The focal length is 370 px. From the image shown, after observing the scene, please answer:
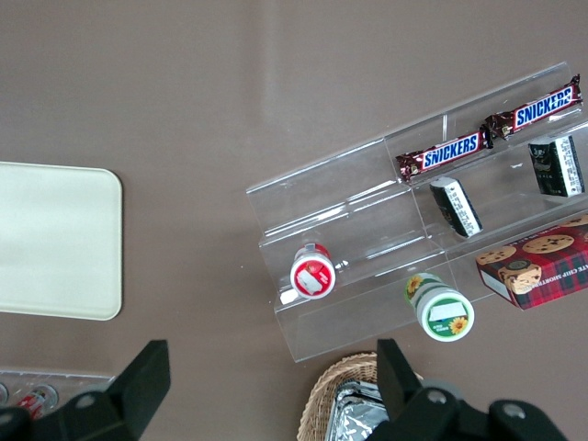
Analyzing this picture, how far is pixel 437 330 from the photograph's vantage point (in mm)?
349

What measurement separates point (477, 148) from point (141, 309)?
56.4 cm

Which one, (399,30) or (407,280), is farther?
(399,30)

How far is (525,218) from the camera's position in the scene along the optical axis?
1.738 ft

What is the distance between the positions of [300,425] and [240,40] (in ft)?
1.947

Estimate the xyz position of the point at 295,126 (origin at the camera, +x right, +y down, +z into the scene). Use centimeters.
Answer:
(-0.6, -13.9, 55.2)

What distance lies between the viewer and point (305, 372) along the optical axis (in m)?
0.609

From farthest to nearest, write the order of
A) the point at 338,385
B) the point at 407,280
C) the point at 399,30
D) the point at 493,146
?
1. the point at 338,385
2. the point at 399,30
3. the point at 493,146
4. the point at 407,280

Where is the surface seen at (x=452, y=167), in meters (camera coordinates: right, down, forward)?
(0.223, -0.073, 0.533)

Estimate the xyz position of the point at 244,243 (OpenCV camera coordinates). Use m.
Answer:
(-0.087, 0.042, 0.583)

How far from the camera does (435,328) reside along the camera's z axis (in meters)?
0.349

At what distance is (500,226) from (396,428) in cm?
52.6

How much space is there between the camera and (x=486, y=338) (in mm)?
581

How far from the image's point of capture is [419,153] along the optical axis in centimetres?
47.8

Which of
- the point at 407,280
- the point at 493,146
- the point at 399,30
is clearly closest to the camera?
the point at 407,280

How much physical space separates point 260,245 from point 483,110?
1.275 feet

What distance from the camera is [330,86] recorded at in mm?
542

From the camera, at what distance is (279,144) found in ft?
1.829

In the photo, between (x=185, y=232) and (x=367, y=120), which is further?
(x=185, y=232)

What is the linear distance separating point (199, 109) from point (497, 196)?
0.469m

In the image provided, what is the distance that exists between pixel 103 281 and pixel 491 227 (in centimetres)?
61.6

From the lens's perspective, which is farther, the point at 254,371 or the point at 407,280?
the point at 254,371

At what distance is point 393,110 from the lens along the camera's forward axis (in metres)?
0.543
